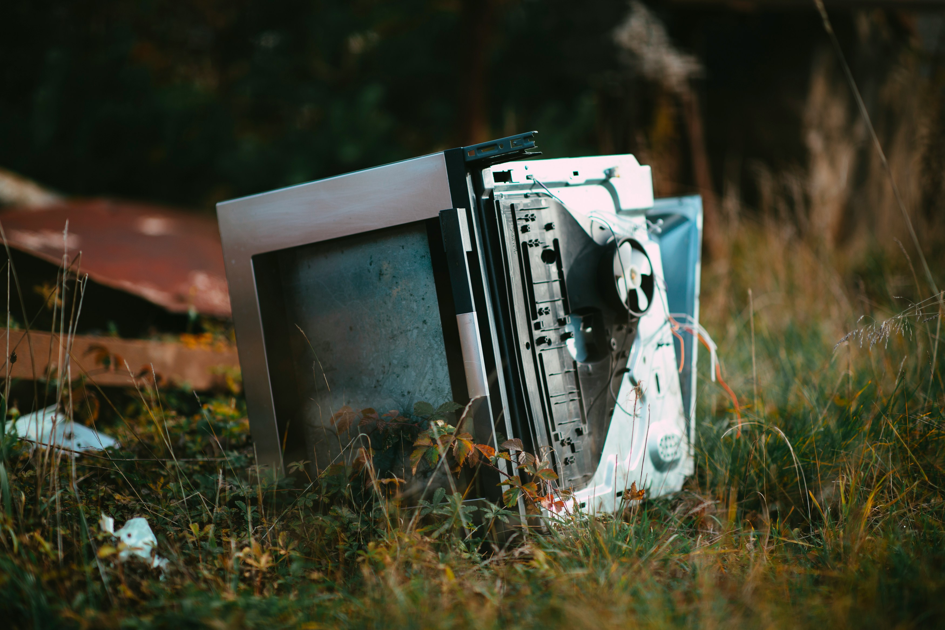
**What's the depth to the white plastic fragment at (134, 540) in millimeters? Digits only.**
889

